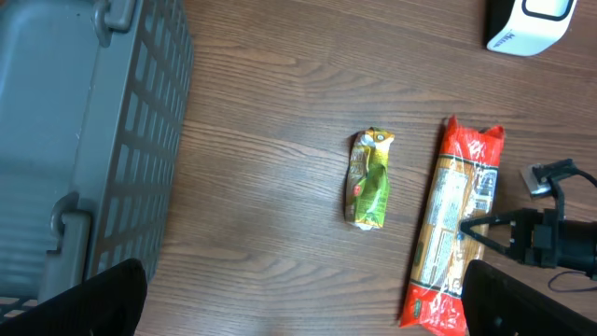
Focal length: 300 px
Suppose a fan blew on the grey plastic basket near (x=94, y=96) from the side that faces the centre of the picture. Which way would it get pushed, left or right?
Left.
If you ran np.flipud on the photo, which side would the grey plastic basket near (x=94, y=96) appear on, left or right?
Left.
